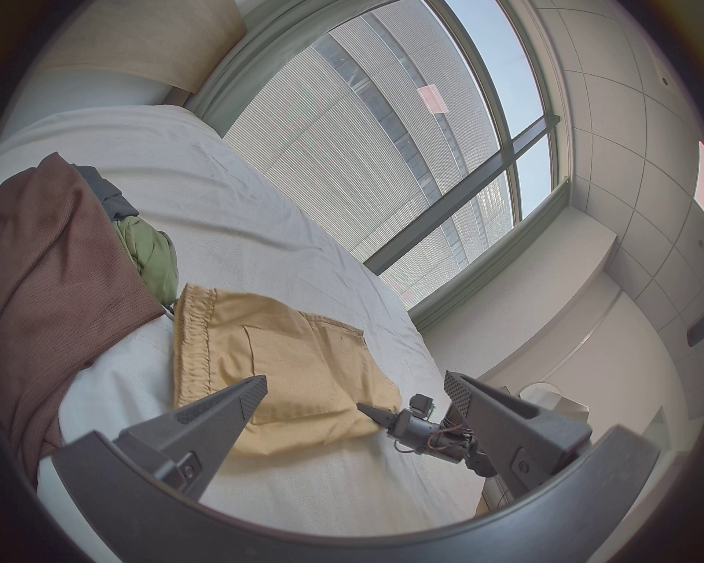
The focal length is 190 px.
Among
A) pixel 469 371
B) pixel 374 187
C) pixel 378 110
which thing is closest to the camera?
pixel 378 110

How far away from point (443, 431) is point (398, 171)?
4.504 feet

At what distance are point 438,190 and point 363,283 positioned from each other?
102.8 centimetres

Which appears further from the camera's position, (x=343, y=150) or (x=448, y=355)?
(x=448, y=355)

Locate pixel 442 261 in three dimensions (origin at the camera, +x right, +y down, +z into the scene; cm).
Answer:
(85.0, -19.5, 168.1)

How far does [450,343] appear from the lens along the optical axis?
1.866 metres

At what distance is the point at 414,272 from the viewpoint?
1680 millimetres

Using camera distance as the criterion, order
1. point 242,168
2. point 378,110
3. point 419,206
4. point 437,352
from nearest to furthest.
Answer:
point 242,168
point 378,110
point 419,206
point 437,352

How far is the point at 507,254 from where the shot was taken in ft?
5.563

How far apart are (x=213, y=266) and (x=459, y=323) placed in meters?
2.207

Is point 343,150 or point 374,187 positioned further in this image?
point 374,187

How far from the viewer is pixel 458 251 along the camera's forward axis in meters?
1.667

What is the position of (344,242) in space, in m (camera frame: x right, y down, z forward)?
(-0.054, -0.291, 1.390)

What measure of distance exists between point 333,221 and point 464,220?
3.708ft

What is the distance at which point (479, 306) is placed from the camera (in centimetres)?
183.6

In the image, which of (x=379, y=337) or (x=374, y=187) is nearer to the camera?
(x=379, y=337)

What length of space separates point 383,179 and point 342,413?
4.292 feet

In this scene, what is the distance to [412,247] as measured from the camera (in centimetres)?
145.7

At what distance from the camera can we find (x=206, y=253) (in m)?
0.276

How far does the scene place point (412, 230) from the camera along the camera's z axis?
56.94 inches

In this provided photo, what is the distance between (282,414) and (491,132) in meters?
2.071

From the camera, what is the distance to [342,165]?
3.447 ft

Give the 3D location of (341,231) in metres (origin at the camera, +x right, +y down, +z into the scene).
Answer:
(-0.070, -0.359, 1.329)
